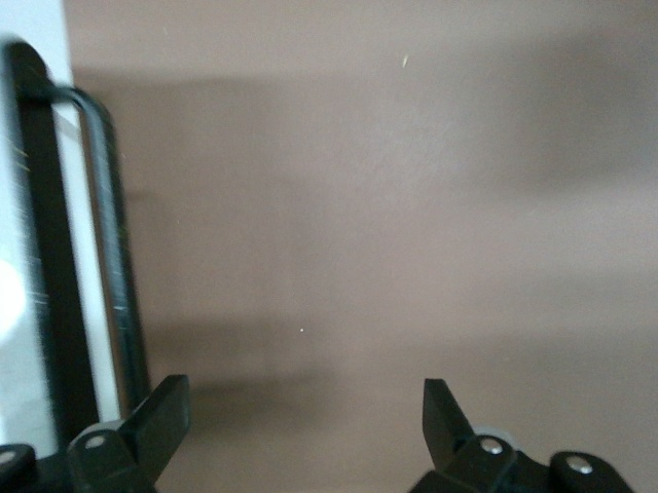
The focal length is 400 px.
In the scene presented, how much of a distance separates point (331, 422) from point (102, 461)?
27.0 centimetres

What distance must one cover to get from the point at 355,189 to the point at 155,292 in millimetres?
189

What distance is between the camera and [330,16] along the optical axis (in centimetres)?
32.8

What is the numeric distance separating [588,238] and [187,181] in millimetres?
345

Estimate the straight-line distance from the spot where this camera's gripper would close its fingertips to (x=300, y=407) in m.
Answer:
0.19

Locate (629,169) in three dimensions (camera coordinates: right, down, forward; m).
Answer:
(0.255, -0.069, 0.339)

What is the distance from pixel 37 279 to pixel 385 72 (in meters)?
0.29

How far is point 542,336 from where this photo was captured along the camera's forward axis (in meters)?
0.34

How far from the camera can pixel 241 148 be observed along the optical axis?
0.33 meters

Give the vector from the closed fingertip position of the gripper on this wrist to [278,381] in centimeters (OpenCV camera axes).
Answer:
(-3.6, 5.0, 17.6)

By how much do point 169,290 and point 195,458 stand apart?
14.8 cm

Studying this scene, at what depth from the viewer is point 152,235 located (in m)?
0.33

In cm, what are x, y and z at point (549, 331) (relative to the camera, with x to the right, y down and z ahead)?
(18.9, 7.0, 34.3)

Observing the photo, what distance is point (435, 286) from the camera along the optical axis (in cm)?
34.0

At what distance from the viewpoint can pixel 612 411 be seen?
348 millimetres

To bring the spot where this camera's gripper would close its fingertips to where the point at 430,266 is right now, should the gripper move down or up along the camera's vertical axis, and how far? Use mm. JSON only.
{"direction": "up", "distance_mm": 49}

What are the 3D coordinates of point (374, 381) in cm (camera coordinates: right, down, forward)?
(3.7, 11.3, 34.2)

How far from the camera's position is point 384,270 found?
0.34 meters

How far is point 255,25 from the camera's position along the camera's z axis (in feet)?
1.07

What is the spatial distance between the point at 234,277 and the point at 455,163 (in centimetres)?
21.0

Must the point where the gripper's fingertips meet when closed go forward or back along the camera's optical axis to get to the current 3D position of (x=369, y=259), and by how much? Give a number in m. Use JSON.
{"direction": "forward", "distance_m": 0.173}

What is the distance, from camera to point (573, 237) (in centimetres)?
34.0
